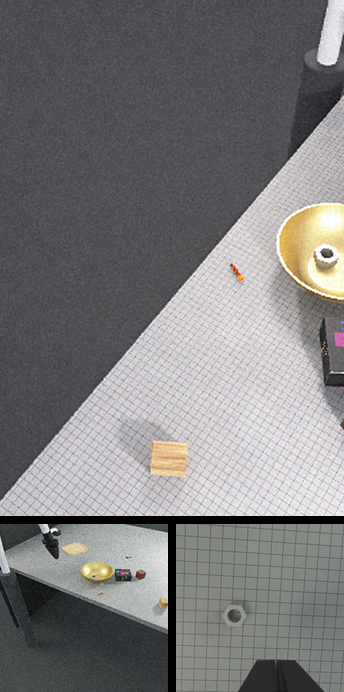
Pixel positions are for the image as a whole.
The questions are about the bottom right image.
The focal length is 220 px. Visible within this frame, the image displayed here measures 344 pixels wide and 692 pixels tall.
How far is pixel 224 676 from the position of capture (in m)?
0.180

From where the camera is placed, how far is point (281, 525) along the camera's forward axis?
0.169 meters

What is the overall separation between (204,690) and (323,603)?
0.121 m

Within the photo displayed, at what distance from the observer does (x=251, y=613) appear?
0.175m

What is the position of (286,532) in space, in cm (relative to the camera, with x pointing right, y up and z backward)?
(2.1, 5.9, -17.0)

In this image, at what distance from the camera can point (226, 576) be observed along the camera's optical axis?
0.559ft

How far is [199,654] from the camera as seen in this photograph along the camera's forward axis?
6.94 inches

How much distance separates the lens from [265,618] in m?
0.177

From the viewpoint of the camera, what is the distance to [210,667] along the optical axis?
0.584 feet

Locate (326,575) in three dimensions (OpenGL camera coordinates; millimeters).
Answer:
(53, 26, -176)

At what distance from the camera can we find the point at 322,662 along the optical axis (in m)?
0.185

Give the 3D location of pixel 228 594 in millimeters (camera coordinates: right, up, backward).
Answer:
(-25, 11, -172)

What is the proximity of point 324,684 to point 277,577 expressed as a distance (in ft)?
0.325

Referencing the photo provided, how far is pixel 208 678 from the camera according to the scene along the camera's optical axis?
179 millimetres
